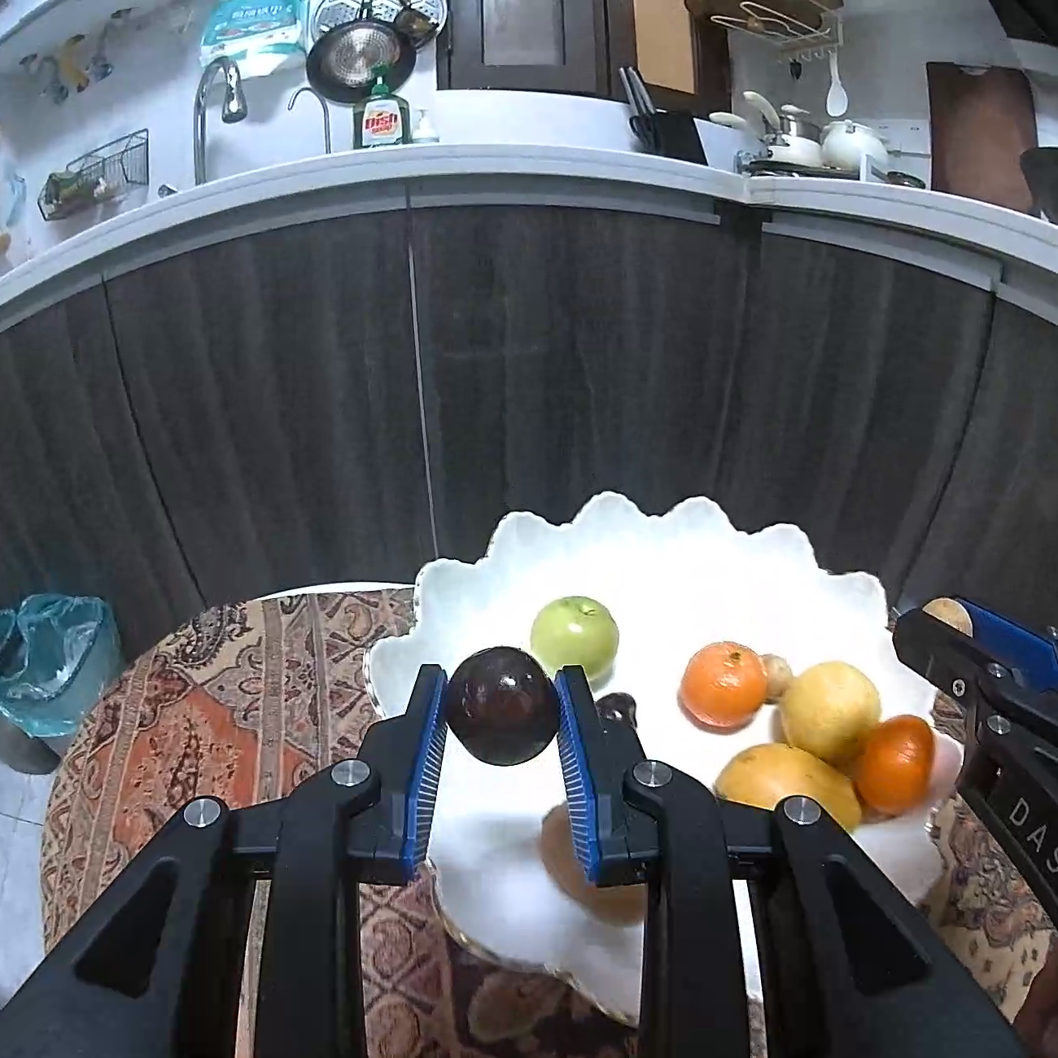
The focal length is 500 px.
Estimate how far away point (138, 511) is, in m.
0.60
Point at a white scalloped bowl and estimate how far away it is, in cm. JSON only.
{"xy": [684, 582], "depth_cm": 30.1}
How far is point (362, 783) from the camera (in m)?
0.07
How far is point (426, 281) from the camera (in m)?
0.51
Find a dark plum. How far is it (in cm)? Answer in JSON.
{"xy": [504, 706], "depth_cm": 10.6}
